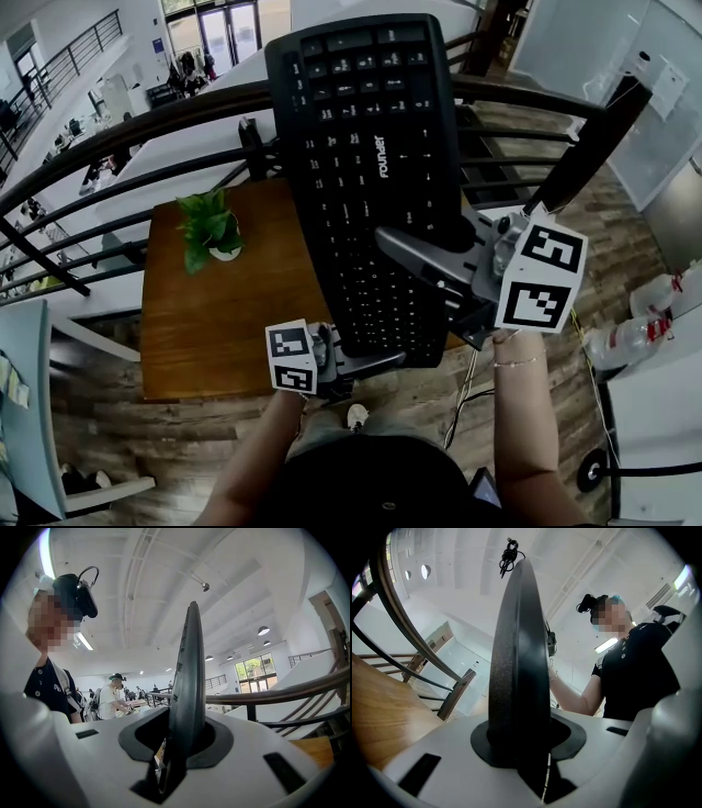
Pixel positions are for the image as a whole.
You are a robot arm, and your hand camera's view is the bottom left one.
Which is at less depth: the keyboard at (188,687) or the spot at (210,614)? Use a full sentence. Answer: Of the keyboard at (188,687) and the spot at (210,614), the one in front from the camera's view is the keyboard at (188,687).
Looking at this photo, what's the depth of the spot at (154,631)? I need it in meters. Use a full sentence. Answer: The range from the camera to the spot at (154,631) is 3.411 meters.
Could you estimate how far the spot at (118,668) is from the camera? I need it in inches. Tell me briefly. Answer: The spot at (118,668) sits 151.6 inches from the camera.
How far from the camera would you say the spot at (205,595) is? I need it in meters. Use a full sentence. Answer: The range from the camera to the spot at (205,595) is 2.149 meters.
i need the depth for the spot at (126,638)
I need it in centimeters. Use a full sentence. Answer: The z-distance from the camera to the spot at (126,638) is 318.0 centimeters.
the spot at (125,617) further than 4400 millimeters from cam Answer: No.
